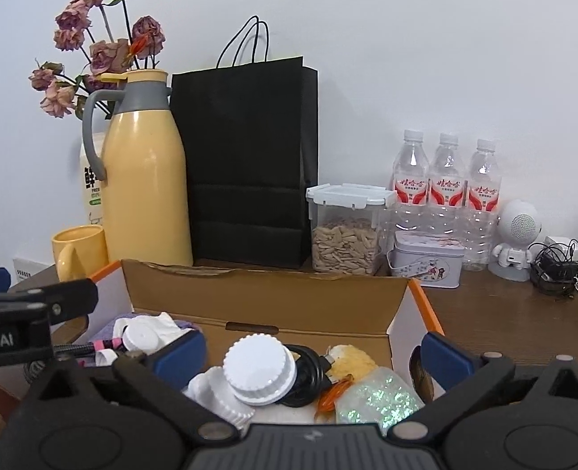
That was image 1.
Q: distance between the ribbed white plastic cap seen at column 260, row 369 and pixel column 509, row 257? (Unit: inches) 20.0 inches
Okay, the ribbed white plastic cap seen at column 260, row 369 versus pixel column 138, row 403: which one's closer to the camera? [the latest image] pixel column 138, row 403
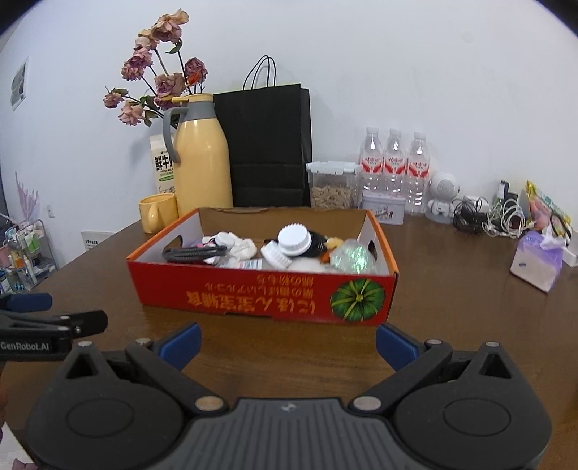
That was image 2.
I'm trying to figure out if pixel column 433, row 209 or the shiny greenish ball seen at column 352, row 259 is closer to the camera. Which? the shiny greenish ball seen at column 352, row 259
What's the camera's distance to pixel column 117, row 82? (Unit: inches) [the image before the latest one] 16.2 inches
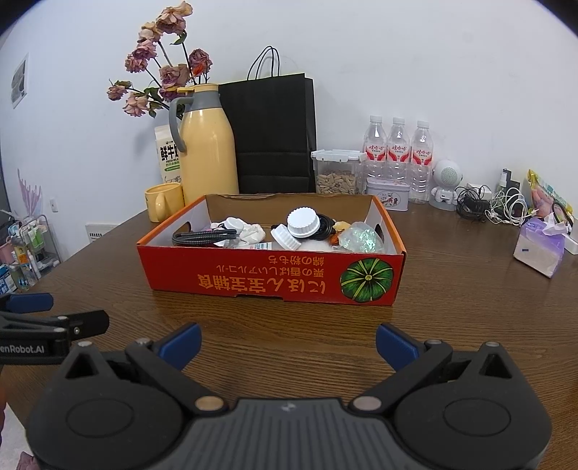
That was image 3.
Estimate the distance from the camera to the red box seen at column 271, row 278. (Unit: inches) 12.0 inches
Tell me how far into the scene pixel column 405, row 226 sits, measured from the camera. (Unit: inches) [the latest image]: 20.5 inches
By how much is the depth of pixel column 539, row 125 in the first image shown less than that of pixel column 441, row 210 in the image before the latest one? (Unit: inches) 7.2 inches
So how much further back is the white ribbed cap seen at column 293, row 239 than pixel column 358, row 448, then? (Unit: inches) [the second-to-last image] 11.2 inches
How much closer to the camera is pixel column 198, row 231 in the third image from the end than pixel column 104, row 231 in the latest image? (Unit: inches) 21.5 inches
